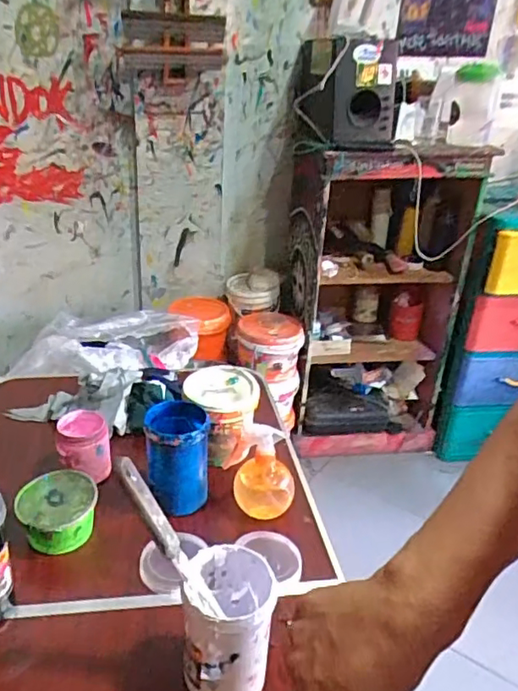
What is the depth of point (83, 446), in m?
0.908
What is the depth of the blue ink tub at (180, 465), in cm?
89.2
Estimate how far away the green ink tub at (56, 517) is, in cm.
83.5
